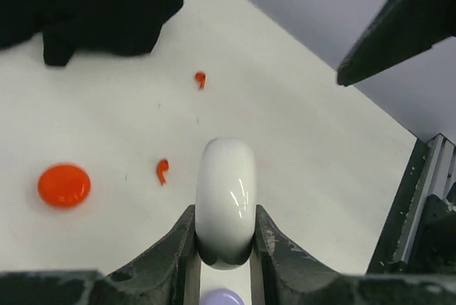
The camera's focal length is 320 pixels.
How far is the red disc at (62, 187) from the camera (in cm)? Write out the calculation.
Actual size ~ 4.8 cm
Opposite edges: (47, 203), (81, 168)
Apparent size = sqrt((81 - 47)**2 + (203 - 168)**2) = 49 px
Depth = focal length * actual size / apparent size = 320 * 4.8 / 49 = 31.3 cm
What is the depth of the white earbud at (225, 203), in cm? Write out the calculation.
Actual size ~ 4.4 cm
Opposite edges: (225, 138), (225, 268)
Apparent size = 268 - 138 = 130 px
Depth = focal length * actual size / apparent size = 320 * 4.4 / 130 = 10.8 cm
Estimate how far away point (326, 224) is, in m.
0.448
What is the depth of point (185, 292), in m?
0.084
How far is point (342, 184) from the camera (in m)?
0.505
